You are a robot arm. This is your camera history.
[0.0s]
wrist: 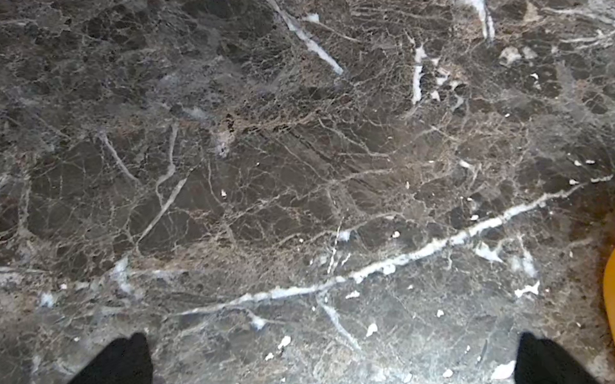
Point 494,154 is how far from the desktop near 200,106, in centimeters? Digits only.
20.1
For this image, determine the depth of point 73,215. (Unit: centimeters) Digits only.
28.1
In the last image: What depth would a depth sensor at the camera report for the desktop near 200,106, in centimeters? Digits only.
28.4
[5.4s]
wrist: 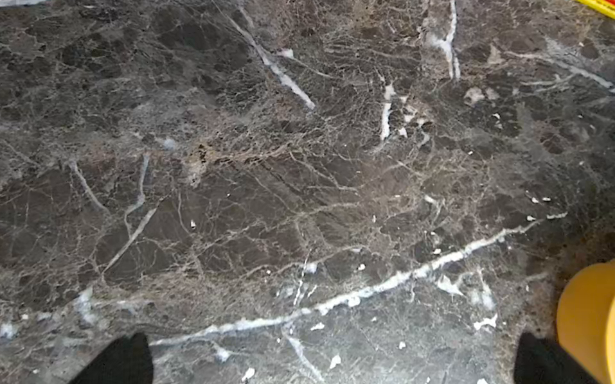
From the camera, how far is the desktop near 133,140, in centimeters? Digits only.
29.1
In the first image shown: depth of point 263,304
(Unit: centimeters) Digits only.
28.4
